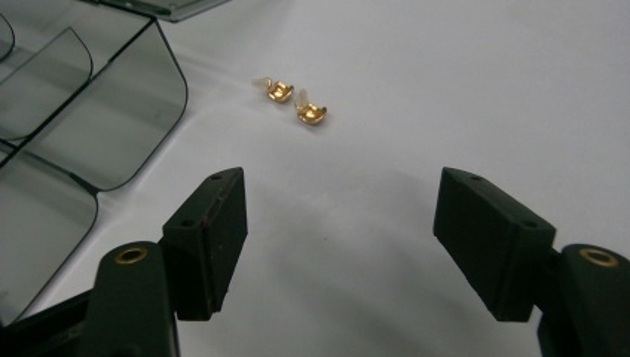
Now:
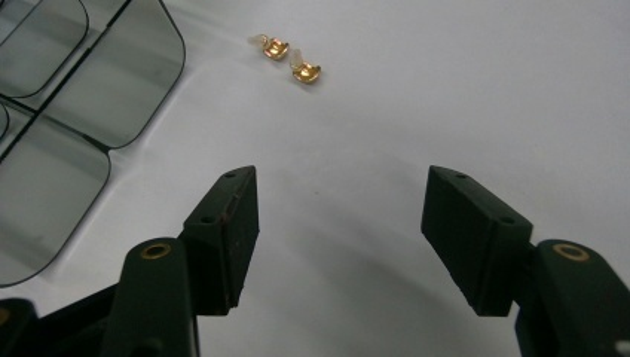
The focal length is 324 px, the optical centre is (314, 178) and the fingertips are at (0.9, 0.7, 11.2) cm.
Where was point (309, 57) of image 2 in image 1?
[313, 99]
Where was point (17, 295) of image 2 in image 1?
out of view
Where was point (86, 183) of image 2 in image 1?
[68, 229]
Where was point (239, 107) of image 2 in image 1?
[241, 149]
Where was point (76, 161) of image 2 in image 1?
[59, 204]
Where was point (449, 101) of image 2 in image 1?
[460, 140]
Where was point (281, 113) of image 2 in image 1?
[285, 155]
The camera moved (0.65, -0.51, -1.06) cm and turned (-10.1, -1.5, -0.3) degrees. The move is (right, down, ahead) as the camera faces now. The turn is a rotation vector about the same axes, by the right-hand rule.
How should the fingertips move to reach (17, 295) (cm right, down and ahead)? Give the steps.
Same point in image 1: out of view, so can't triangulate
Estimated depth ≈ 12.6 cm
Right of the camera ≈ -11.7 cm
Down from the camera ≈ 4.6 cm
Offset = (right, down, depth) − fingertips = (-11.7, 4.6, 12.6) − (0.9, 0.7, 11.2) = (-12.6, 3.9, 1.4) cm
Between the fingers? no
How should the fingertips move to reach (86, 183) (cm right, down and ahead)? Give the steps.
Same point in image 1: (68, 229)
Lens distortion: small
Corrected for the turn = (68, 229) rotated by (10.1, 1.5, 0.3) degrees = (84, 170)
Parallax in y = 170 − 183 = -13 px
Pixels from centre = 170 − 178 = -8 px
Depth = (focal length × move down − pixels from centre × move ahead) ÷ parallax = (324 × (-0.51) − (-8) × (-1.06)) ÷ (-13) = (-165.24 − 8.48) ÷ (-13) = -173.72 ÷ (-13) = 13.4 cm
Right of the camera = (x − centre x) × depth ÷ focal length = (86 − 314) × 13.4 ÷ 324 = -9.4 cm
Down from the camera = (y − centre y) × depth ÷ focal length = (183 − 178) × 13.4 ÷ 324 = 0.2 cm
Offset = (right, down, depth) − fingertips = (-9.4, 0.2, 13.4) − (0.9, 0.7, 11.2) = (-10.3, -0.5, 2.2) cm
Between the fingers? no
